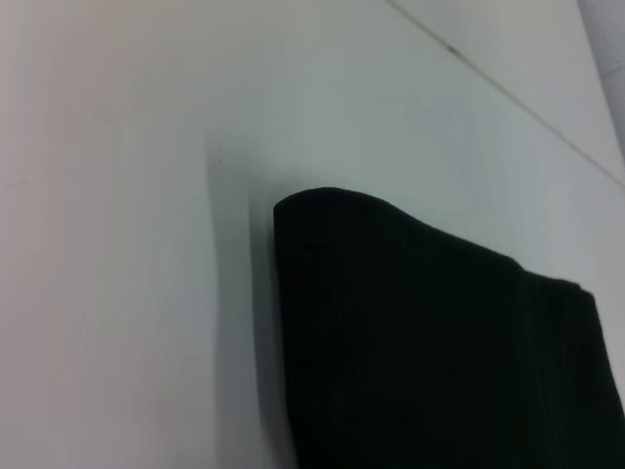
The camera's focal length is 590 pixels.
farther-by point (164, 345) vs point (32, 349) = 1.1 inches
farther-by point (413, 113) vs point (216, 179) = 5.3 inches
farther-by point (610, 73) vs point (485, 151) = 14.5 inches
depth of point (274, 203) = 8.9 inches
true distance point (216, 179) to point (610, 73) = 29.1 inches
